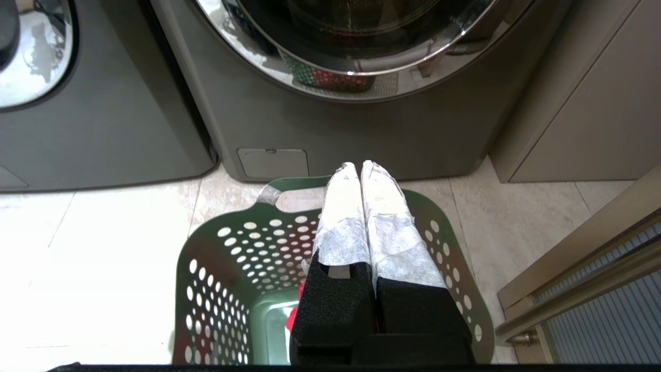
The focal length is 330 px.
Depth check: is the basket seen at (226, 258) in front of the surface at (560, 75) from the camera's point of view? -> Yes.
